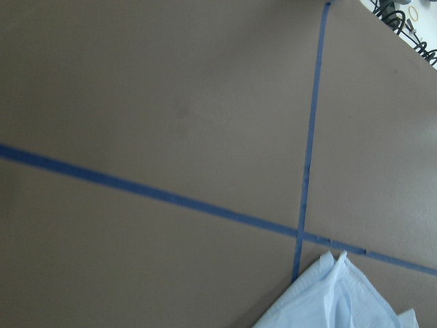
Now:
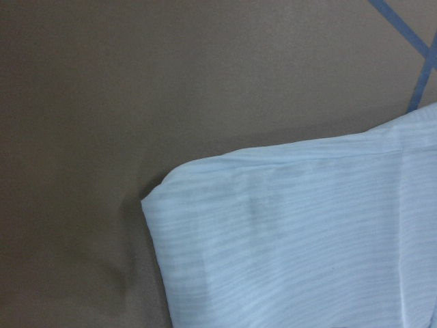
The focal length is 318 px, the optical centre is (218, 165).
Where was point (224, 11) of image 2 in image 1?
[152, 313]
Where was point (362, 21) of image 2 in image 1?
[245, 260]
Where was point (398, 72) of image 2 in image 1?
[277, 277]
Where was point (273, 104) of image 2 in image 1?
out of view
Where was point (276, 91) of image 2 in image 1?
out of view
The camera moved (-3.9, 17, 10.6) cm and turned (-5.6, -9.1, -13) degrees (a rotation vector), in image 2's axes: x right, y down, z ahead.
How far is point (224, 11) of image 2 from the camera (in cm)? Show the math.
In image 1: (152, 313)
Lens distortion: small
Without the rotation = (152, 313) rotated by (5.6, 9.1, 13) degrees = (178, 262)
Disparity in y = 262 - 11 = 251 px
Pixels from centre = 262 - 165 = 97 px
Depth = (focal length × move down - pixels from centre × move ahead) / disparity = (318 × 17 - 97 × 10.6) / 251 = (5406 - 1028.2) / 251 = 4377.8 / 251 = 17.4 cm
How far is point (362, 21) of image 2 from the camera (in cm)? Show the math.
In image 1: (245, 260)
Lens distortion: small
Without the rotation = (245, 260) rotated by (5.6, 9.1, 13) degrees = (276, 238)
Disparity in y = 238 - 21 = 217 px
Pixels from centre = 238 - 165 = 73 px
Depth = (focal length × move down - pixels from centre × move ahead) / disparity = (318 × 17 - 73 × 10.6) / 217 = (5406 - 773.8) / 217 = 4632.2 / 217 = 21.3 cm
